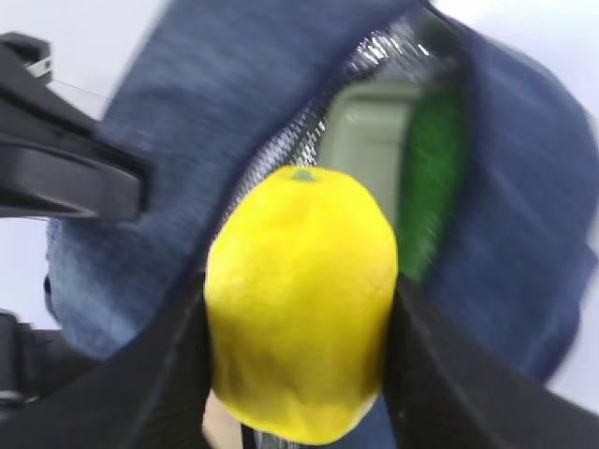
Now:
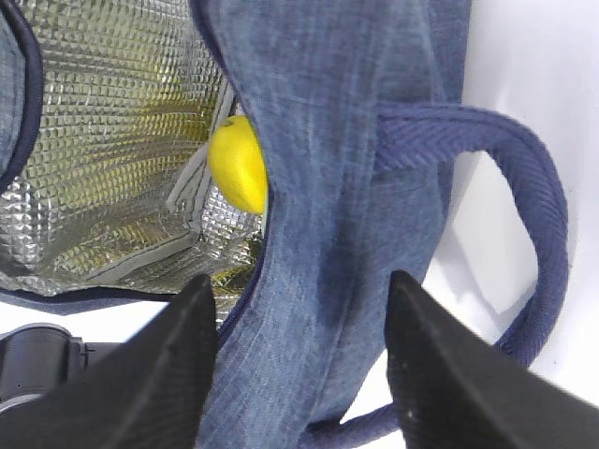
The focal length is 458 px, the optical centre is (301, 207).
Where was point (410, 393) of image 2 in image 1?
on the gripper
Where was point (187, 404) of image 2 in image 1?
on the gripper
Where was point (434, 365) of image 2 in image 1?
on the gripper
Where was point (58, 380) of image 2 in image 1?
[12, 383]
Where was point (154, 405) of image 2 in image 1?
on the gripper
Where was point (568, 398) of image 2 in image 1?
on the gripper
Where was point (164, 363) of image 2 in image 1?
on the gripper
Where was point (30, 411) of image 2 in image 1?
on the gripper
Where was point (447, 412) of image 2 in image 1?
on the gripper
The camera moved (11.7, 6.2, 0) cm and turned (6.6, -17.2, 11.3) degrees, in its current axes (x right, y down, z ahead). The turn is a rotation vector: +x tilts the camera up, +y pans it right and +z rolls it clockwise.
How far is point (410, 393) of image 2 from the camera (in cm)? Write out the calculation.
In image 1: it moves with the camera, so can't triangulate
Depth ≈ 9.6 cm
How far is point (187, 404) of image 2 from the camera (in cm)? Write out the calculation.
In image 1: it moves with the camera, so can't triangulate
Depth ≈ 9.4 cm
